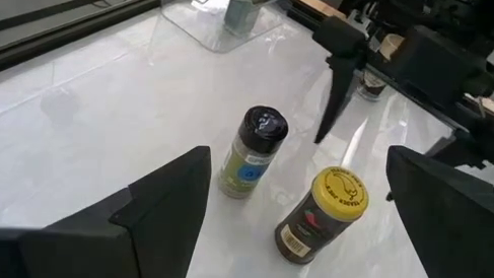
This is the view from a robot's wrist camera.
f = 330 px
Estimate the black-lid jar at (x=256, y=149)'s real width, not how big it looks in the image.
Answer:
0.043 m
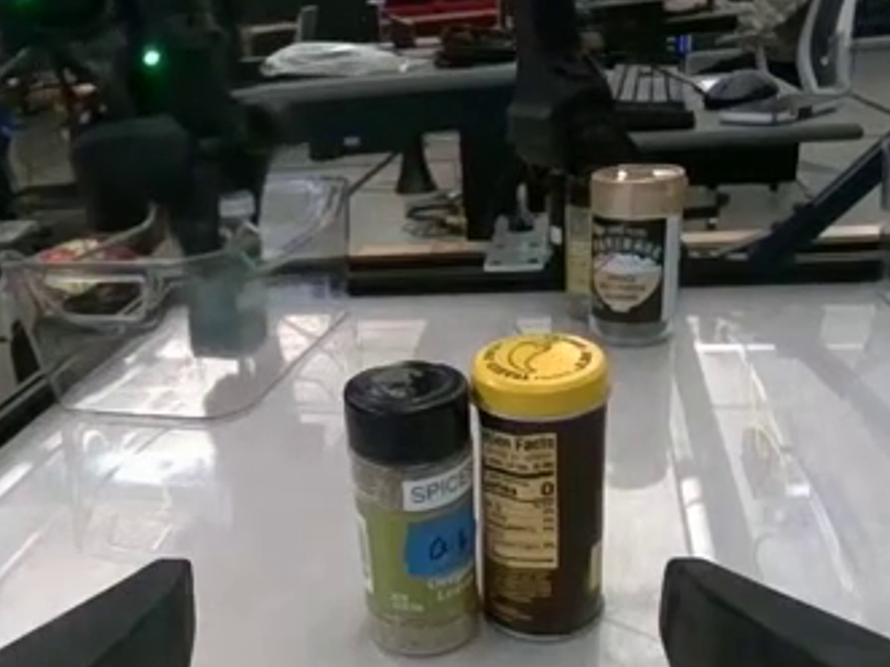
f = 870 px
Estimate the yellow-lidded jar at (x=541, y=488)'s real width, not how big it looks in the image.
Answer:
0.044 m
